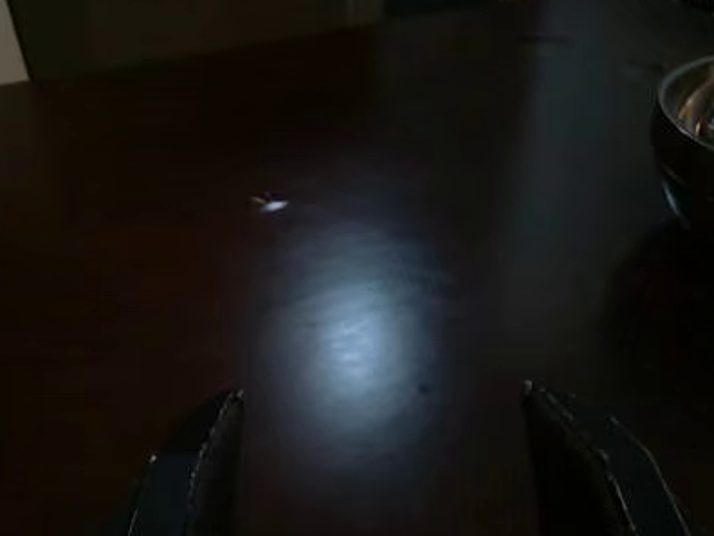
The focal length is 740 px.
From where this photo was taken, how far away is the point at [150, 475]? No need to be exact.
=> 8 cm
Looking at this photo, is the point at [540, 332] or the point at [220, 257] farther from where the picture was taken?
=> the point at [220, 257]
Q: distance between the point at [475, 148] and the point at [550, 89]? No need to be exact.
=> 12 cm
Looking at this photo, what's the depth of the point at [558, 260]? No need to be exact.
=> 34 cm
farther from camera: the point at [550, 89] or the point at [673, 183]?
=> the point at [550, 89]
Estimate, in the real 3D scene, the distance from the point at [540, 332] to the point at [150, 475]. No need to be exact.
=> 24 cm
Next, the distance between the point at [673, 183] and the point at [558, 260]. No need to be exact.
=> 6 cm
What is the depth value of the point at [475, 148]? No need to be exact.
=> 44 cm
